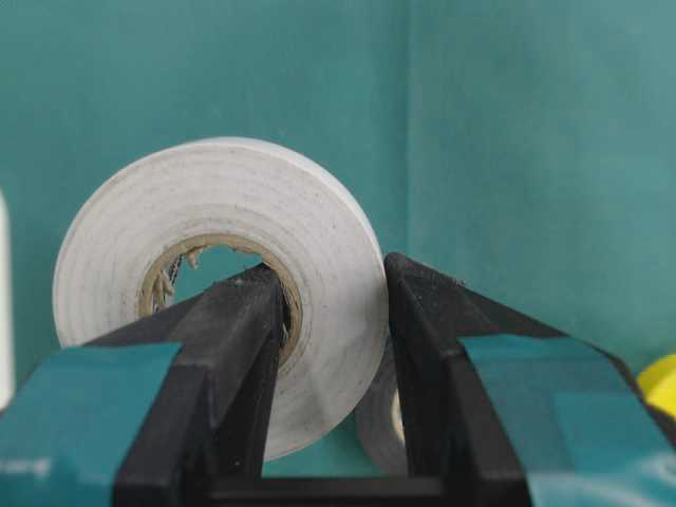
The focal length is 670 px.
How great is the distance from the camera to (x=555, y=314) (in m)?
0.298

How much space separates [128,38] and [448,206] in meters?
0.157

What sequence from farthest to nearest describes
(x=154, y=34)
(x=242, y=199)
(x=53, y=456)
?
(x=154, y=34) > (x=242, y=199) > (x=53, y=456)

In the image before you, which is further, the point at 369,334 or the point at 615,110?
the point at 615,110

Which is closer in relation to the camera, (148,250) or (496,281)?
(148,250)

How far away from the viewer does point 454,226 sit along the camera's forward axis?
0.297 m

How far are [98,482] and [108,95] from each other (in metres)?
0.247

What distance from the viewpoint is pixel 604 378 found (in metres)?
0.083

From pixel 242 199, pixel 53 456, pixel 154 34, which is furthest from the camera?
pixel 154 34

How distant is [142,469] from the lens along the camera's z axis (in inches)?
2.82

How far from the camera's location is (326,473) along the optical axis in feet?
0.966

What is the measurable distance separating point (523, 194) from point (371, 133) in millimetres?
73

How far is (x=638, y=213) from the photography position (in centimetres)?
30.1

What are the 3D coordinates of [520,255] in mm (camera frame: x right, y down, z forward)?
(85, 3, 298)

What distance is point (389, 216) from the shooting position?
0.295m

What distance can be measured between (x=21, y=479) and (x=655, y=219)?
29.5 cm

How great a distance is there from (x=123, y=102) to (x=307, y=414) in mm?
190

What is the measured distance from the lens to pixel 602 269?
30.0cm

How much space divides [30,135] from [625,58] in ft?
0.869

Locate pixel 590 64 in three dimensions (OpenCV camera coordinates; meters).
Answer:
(0.118, -0.082, 0.300)

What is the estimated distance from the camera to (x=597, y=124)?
300 millimetres

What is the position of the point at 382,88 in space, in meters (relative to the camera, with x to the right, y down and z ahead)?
(0.024, -0.071, 0.295)
